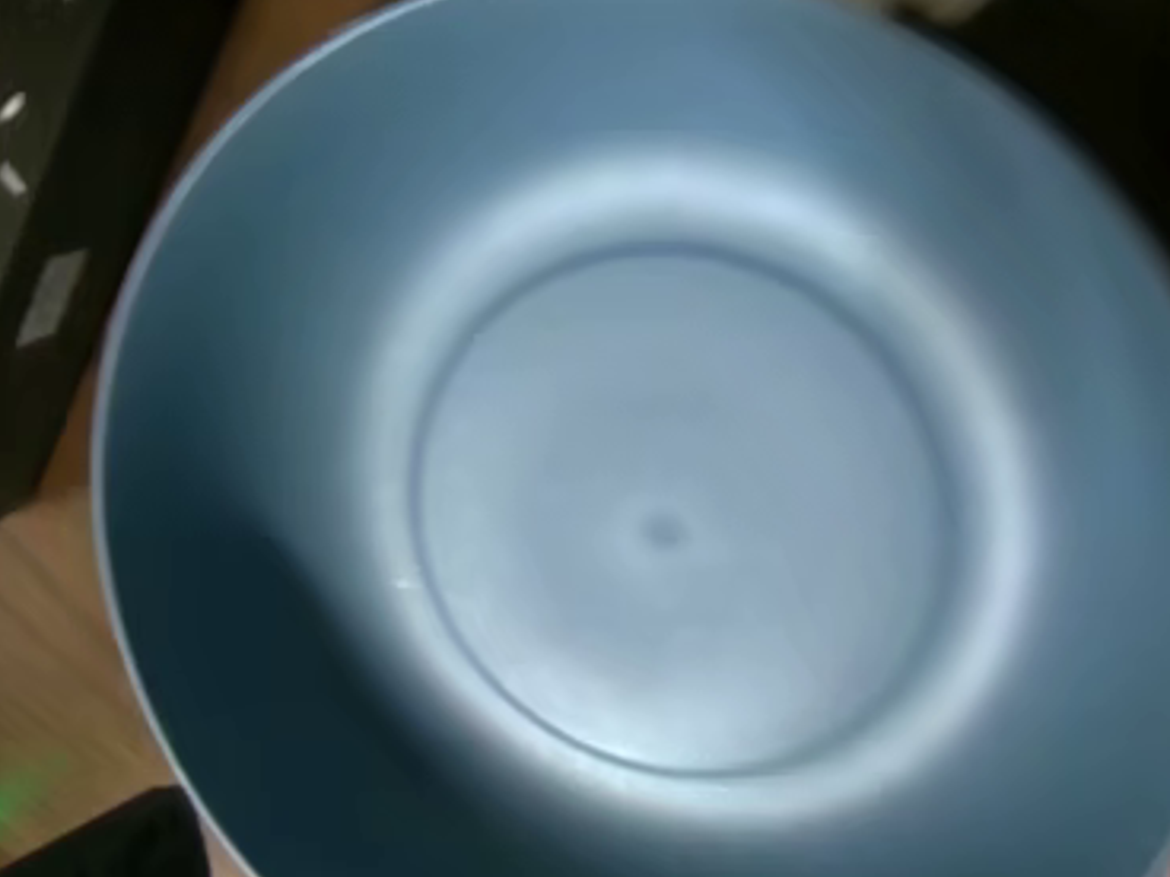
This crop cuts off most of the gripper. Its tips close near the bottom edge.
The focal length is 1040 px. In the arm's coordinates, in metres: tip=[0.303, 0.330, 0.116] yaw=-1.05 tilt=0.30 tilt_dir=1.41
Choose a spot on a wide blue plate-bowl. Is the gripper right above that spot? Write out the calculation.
Wide blue plate-bowl: pixel (681, 519)
Where the gripper would land: (810, 523)
Offset right in the image ≈ -0.028 m
Offset up in the image ≈ 0.000 m
Image right, in the arm's axes = (cos(yaw), sin(yaw)) = (cos(-1.05), sin(-1.05)) = (0.498, -0.867)
Image up, in the arm's axes = (-sin(yaw), cos(yaw)) = (0.867, 0.498)
Move = offset right · image right + offset up · image up = -0.028 · (0.498, -0.867) + 0.000 · (0.867, 0.498) = (-0.014, 0.024) m
Goal = tip + move = (0.303, 0.330) + (-0.014, 0.024) = (0.289, 0.354) m
Length of the move = √((-0.014)² + 0.024²) = 0.028 m
Lined up (within 0.02 m)? 0.028 ≥ 0.02, so no
